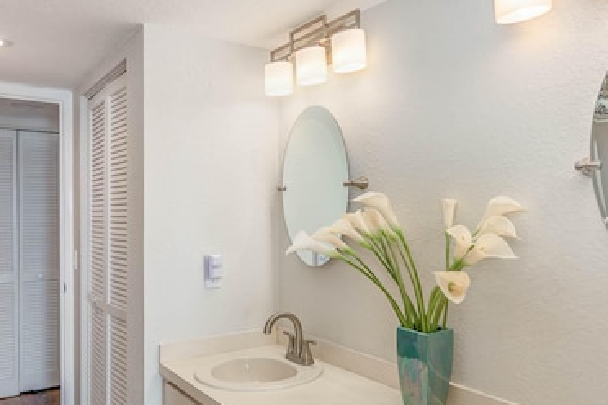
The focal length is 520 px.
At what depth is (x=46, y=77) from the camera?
293cm

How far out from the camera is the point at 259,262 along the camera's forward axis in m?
2.37

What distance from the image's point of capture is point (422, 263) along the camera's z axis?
1.66 m

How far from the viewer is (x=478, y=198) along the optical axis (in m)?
1.49

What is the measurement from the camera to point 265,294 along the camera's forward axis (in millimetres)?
2381

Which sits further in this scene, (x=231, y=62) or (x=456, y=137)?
(x=231, y=62)

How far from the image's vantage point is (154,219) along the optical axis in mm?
2104

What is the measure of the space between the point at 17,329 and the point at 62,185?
169 cm

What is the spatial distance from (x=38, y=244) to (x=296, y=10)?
3291 millimetres

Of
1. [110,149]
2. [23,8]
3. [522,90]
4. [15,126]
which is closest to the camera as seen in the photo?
[522,90]

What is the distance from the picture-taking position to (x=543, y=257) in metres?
1.31

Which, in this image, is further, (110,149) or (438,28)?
(110,149)

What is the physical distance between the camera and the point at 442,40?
5.27 feet

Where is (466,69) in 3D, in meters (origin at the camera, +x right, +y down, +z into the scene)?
(0.48, -0.39, 1.52)

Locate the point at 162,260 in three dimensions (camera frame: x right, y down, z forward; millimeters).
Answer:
(-557, 235, 2113)

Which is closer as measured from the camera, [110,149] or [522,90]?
[522,90]

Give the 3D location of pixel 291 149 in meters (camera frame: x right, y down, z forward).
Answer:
(-0.05, -0.23, 2.31)

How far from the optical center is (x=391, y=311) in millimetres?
1779

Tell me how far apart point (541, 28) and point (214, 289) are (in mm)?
1579

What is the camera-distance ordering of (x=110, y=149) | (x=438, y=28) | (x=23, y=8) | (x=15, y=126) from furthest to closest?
(x=15, y=126) > (x=110, y=149) > (x=23, y=8) > (x=438, y=28)

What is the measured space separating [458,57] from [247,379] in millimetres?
1471

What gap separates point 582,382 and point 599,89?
0.72 m

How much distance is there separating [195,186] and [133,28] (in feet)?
2.20
